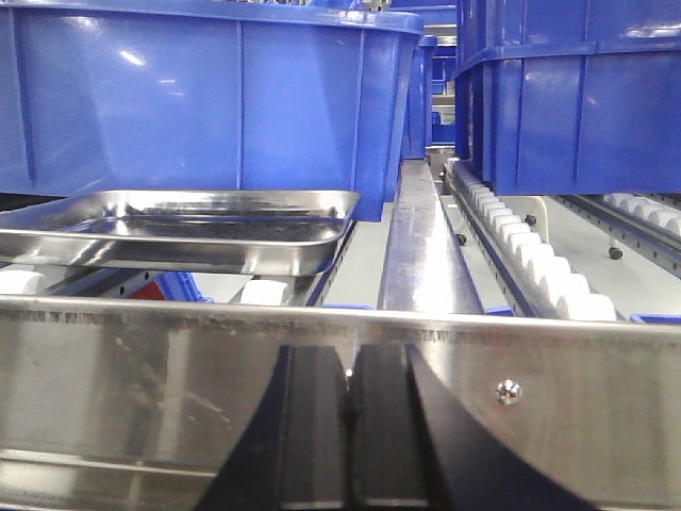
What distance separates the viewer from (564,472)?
17.7cm

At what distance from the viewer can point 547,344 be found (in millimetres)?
175

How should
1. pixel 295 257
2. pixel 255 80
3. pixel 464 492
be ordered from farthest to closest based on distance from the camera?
1. pixel 255 80
2. pixel 295 257
3. pixel 464 492

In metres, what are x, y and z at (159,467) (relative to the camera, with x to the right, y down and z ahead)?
(-0.065, 0.084, 0.192)

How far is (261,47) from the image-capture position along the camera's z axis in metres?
0.437

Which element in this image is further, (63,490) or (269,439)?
(63,490)

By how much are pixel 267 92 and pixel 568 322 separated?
34.4cm

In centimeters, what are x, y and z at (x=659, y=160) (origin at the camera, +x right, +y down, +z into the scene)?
(35.7, -8.6, 58.8)

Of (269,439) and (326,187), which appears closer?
(269,439)

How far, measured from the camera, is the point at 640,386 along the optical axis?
17.3 cm

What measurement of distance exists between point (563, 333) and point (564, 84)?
50.9 cm

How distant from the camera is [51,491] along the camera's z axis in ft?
0.677

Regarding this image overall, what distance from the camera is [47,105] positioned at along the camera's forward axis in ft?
1.511

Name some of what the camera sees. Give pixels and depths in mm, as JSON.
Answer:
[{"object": "silver tray", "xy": [182, 228], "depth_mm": 410}, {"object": "roller bench", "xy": [532, 261], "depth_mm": 371}]

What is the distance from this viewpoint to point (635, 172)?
1.983ft

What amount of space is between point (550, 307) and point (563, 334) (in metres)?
0.140

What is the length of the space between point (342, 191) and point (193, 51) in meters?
0.170

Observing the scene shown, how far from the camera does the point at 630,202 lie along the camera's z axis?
65.5cm
